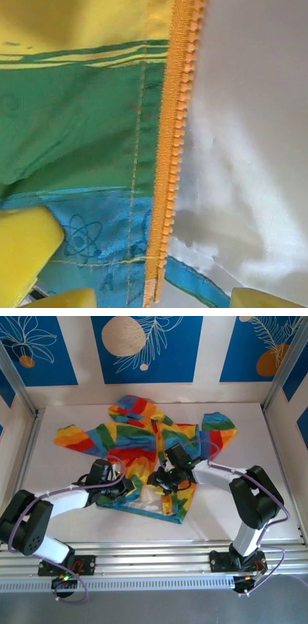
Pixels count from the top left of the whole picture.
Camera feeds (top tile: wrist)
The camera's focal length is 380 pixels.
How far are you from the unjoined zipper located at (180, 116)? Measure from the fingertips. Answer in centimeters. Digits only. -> 6
